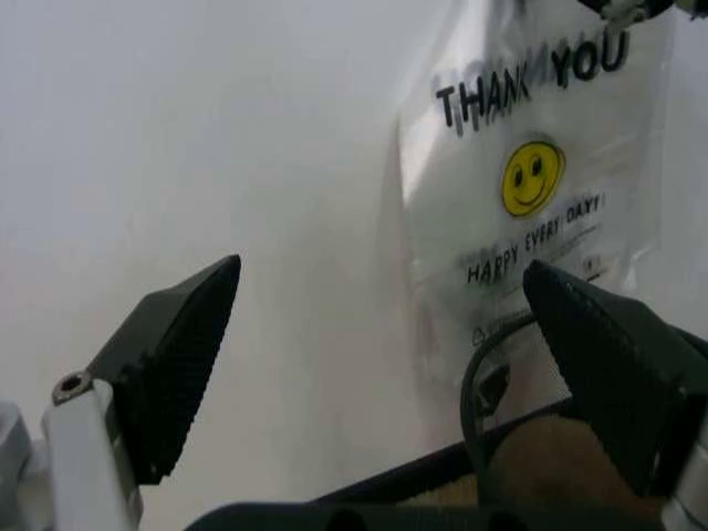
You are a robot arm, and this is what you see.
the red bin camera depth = Not found.
viewer distance to the spot at pixel 352,105 = 0.39 m.
sensor-to-yellow smiley distance = 0.43 m.
